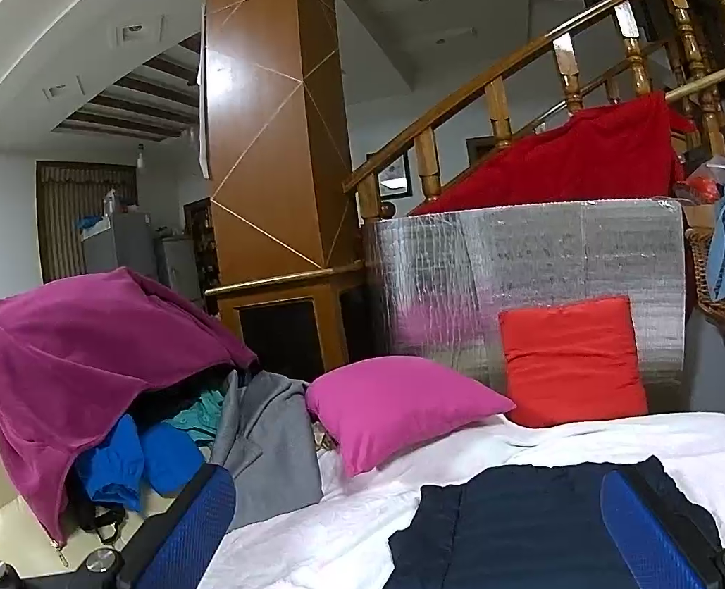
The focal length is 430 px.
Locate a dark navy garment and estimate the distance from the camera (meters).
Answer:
(528, 544), 0.495 meters

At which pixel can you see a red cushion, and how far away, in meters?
(571,360), 1.106 meters

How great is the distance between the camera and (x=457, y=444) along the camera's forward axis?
90.0 cm

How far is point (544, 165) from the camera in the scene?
47.23 inches

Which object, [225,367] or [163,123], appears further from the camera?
[163,123]

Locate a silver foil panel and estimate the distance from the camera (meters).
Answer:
[528, 261], 1.253 meters

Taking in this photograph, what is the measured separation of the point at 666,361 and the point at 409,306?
86.7cm

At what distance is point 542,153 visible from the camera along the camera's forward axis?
3.929ft

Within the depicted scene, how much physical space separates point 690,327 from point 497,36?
3823 millimetres

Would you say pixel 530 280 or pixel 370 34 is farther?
pixel 370 34

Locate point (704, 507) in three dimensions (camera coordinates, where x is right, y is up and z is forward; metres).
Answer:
(0.583, -0.354, 0.500)

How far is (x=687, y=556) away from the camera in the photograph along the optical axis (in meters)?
0.06

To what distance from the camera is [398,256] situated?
1.37 meters

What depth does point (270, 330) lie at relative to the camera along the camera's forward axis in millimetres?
1329

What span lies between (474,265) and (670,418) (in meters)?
0.73

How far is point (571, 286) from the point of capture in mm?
1222

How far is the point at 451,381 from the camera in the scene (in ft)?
3.11

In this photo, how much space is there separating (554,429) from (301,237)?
34.35 inches

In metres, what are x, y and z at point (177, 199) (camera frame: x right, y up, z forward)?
(-2.526, 1.331, 5.414)

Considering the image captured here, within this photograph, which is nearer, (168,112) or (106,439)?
(106,439)

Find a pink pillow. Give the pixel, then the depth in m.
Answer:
(401,403), 0.870 m
